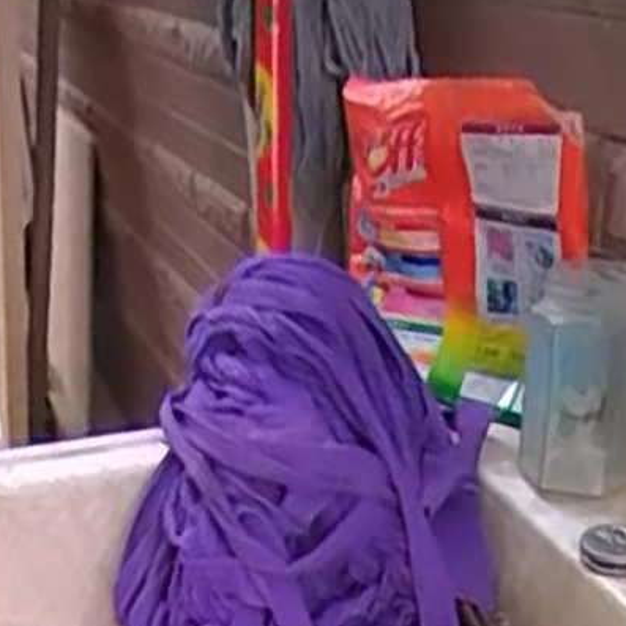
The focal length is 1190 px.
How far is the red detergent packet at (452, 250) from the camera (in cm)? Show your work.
Opposite edges: (498, 78), (498, 421)
True span ≈ 20.2 cm
Span in the image = 421 - 78 = 343 px
Depth = focal length * true span / span in the image = 1190 * 20.2 / 343 = 70.1 cm
